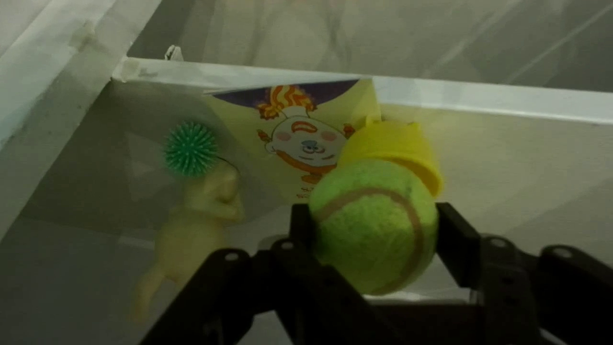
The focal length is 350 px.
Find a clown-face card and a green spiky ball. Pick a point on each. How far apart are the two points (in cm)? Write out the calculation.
Clown-face card: pixel (306, 139), depth ≈ 22.9 cm
Green spiky ball: pixel (191, 149), depth ≈ 24.0 cm
Difference across the image ≈ 7.9 cm
Depth difference = 24.0 - 22.9 = 1.1 cm
Straight-line distance = √(difference across the image² + depth difference²) = √(7.9² + 1.1²) = 8.0 cm
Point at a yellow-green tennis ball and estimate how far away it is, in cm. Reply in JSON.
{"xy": [373, 235], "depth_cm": 14.1}
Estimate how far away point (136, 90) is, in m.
0.230
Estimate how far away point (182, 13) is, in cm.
52.2
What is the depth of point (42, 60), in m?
0.195
